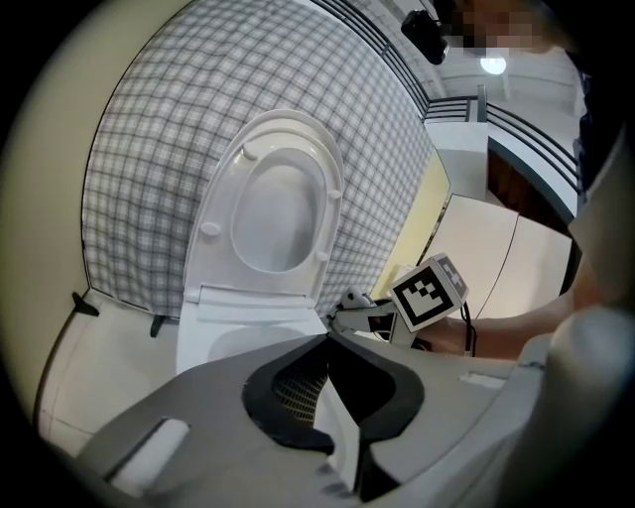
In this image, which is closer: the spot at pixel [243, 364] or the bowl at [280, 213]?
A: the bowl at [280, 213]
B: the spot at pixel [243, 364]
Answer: B
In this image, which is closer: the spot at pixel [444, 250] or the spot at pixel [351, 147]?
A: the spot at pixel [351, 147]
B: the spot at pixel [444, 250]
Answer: A
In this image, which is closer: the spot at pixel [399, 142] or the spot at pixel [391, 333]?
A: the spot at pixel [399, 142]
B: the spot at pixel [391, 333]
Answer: B
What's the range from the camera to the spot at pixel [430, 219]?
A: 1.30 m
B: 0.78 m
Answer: A
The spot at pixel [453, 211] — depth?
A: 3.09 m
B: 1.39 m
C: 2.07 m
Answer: B
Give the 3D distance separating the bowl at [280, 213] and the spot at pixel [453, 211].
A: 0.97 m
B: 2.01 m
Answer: B
